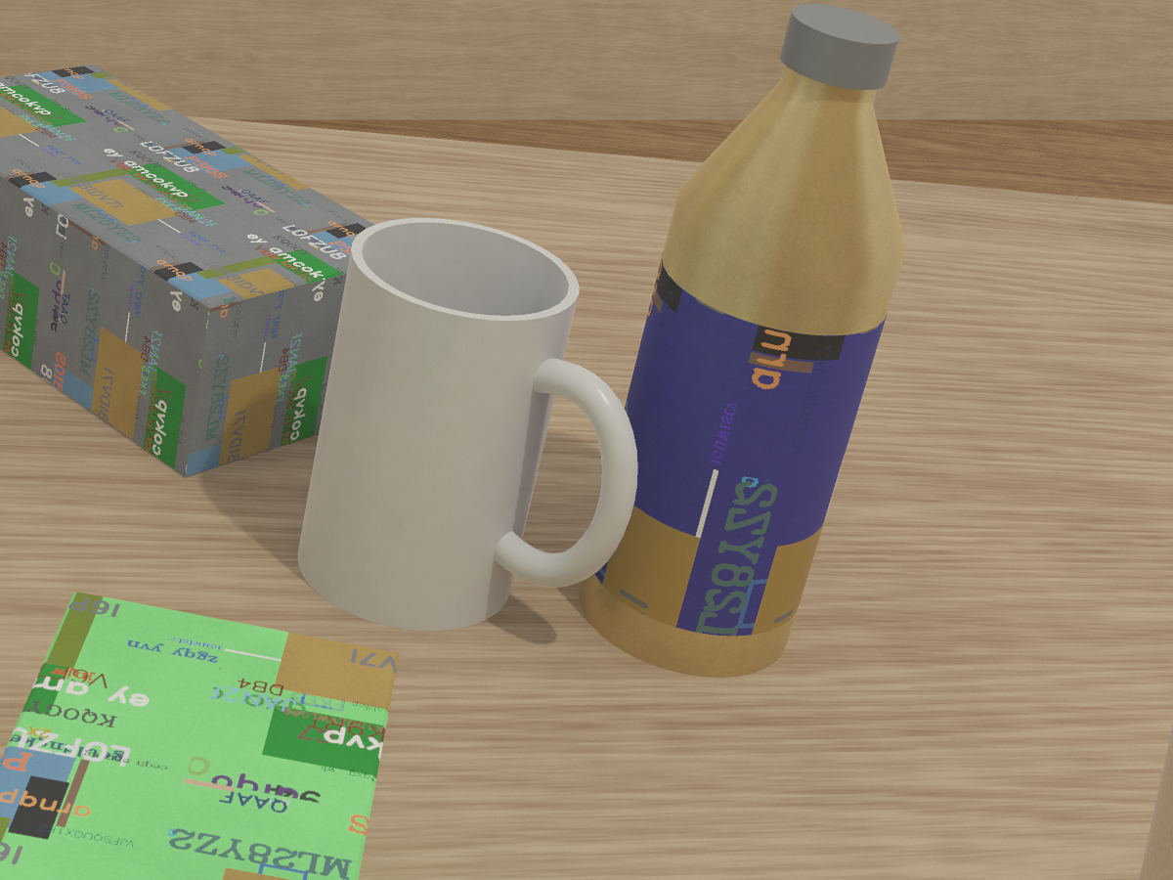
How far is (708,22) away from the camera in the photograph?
3555 mm

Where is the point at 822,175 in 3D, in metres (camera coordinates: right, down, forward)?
(0.063, -0.071, 0.596)

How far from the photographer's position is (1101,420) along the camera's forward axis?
88.0 cm

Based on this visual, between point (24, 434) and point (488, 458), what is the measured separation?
0.544ft

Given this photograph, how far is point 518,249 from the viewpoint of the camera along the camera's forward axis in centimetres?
65.4

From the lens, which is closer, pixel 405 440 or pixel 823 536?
pixel 405 440

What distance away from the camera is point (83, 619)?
0.494 metres

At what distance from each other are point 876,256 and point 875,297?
1.3 centimetres

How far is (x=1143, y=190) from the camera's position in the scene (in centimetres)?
381.3

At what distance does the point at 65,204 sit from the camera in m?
0.708

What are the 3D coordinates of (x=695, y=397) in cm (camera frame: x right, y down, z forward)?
(3.0, -1.2, 62.0)

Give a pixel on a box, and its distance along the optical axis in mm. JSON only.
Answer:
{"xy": [164, 271], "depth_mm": 681}

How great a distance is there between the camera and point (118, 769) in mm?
451

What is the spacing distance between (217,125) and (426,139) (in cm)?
9.5

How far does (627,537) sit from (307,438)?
0.137m

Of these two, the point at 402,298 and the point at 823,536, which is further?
the point at 823,536

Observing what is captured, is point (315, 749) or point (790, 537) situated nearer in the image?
point (315, 749)

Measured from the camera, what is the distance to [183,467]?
0.693 m
